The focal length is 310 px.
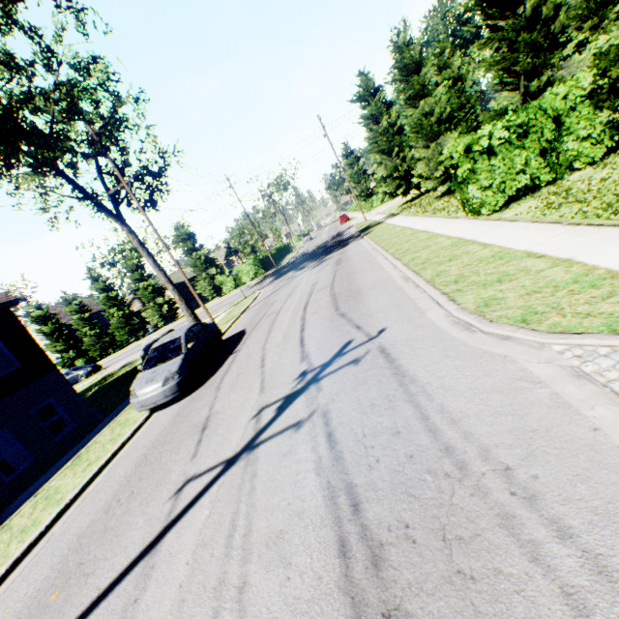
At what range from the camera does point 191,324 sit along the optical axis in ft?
39.0

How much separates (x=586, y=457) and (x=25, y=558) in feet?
28.3

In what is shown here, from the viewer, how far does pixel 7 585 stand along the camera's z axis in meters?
5.08

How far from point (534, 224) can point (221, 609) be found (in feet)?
31.1

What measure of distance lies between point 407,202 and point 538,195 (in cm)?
2322

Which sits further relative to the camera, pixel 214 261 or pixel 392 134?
pixel 214 261

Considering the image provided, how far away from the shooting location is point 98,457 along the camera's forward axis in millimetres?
8109

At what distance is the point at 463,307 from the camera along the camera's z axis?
18.7 feet

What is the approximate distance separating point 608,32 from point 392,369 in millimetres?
27033

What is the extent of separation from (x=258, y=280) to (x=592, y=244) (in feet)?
104

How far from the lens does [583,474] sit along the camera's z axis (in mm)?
2447

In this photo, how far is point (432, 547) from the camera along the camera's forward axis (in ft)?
8.21

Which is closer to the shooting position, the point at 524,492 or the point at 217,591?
the point at 524,492

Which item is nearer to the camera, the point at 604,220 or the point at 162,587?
the point at 162,587

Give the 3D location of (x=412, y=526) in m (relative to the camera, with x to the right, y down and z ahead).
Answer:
(0.91, 1.92, 2.73)

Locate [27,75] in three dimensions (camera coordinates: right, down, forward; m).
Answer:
(-14.46, -11.98, 15.88)

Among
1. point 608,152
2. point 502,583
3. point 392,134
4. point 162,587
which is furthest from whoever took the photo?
point 392,134

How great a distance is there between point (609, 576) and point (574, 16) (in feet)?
96.0

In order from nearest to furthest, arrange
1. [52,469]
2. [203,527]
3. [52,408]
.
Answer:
[203,527] → [52,469] → [52,408]

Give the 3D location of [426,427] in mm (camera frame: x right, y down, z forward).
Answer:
(1381, 1404, 3668)

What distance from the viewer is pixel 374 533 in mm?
2842

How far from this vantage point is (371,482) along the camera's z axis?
3.36m

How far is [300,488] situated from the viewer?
378cm
